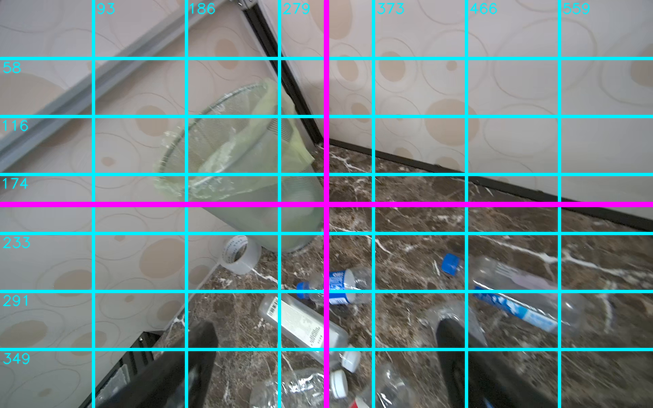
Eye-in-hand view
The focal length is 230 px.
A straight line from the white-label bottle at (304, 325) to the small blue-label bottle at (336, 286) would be 8.0 cm long.
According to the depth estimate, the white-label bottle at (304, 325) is 39.2 cm from the camera.
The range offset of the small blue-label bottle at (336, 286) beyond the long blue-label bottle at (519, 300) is 10.4 cm.
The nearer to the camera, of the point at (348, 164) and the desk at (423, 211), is the desk at (423, 211).
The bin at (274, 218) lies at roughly 46.3 cm from the camera.
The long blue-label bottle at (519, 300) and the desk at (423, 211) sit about 21.4 cm from each other.
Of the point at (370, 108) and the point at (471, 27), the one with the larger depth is the point at (370, 108).
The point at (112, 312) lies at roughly 54.0 cm from the camera.
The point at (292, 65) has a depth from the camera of 62.8 cm.
